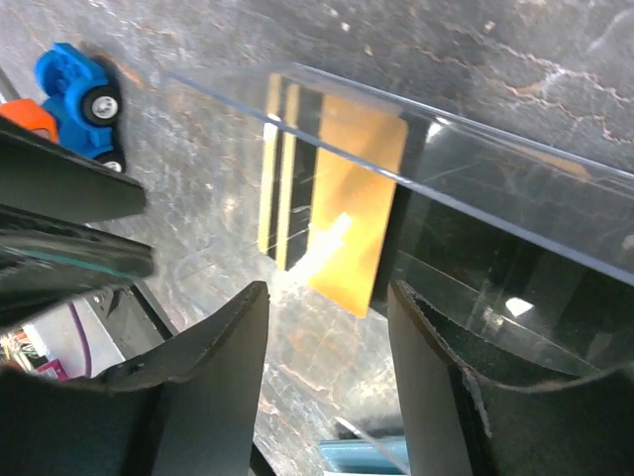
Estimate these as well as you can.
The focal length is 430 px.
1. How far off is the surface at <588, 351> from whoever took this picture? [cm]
about 14.3 cm
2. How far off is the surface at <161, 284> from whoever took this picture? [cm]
about 35.8 cm
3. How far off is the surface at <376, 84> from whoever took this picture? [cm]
about 16.2 cm
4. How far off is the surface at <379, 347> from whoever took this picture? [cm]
about 21.1 cm
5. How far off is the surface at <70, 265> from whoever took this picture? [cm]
about 13.1 cm
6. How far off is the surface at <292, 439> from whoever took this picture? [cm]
about 30.4 cm
